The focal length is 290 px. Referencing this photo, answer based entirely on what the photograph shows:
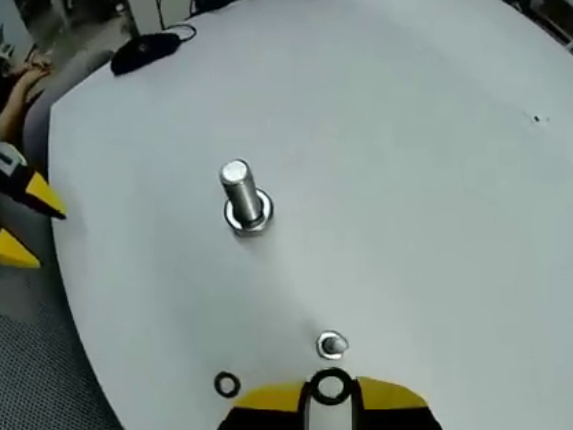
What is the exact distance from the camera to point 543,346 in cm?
16.5

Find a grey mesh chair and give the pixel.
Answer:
[11,379]

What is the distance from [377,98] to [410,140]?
0.216 ft

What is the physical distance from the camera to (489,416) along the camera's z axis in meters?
0.147

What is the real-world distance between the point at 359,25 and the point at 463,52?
0.560ft

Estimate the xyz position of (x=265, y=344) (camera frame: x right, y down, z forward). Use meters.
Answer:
(-0.016, 0.091, 0.191)

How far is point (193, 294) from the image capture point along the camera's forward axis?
0.209 meters

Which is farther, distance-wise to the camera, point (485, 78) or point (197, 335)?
point (485, 78)

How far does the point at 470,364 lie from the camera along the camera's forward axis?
170mm

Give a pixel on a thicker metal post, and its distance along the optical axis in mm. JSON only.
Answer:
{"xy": [243, 194], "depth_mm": 181}

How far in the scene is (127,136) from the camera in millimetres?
290

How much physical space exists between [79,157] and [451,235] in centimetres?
41.5

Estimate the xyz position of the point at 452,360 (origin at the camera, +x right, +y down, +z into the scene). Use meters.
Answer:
(0.125, 0.108, 0.173)

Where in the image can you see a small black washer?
(331, 386)

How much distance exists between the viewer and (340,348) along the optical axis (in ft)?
0.607

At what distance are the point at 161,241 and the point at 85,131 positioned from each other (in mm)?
227

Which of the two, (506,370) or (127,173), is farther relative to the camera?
(127,173)

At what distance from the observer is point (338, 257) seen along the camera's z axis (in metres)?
0.215

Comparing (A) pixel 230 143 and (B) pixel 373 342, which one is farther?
(A) pixel 230 143

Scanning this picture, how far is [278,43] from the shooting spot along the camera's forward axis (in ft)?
1.140
